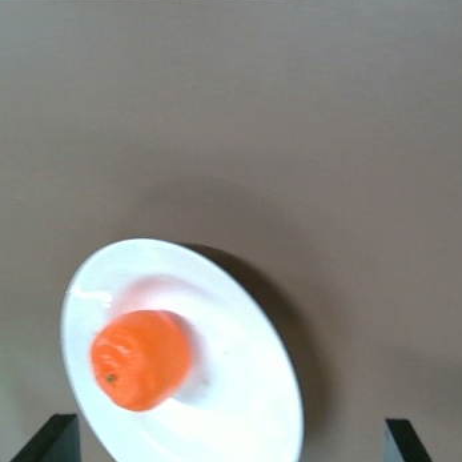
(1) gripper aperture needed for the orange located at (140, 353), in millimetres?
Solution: 72
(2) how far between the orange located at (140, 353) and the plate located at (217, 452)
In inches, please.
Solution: 4.2
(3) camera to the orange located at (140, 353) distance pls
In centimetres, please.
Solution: 37.0
